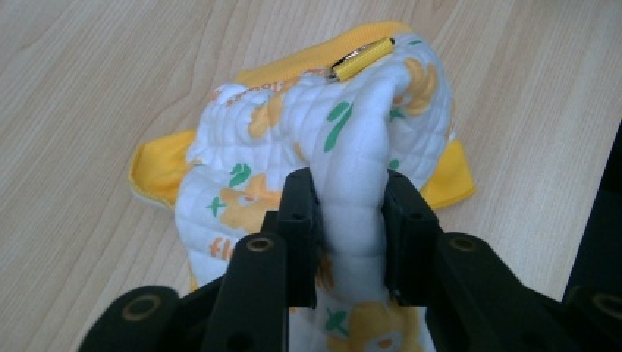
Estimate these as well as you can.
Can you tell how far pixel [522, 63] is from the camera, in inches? 7.8 inches
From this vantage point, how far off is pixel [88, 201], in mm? 184 millimetres
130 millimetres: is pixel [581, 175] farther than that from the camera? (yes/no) yes
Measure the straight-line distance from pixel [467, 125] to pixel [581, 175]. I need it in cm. 7.3 centimetres
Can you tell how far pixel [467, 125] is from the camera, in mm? 192 millimetres
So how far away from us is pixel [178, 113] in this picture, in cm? 19.2 centimetres
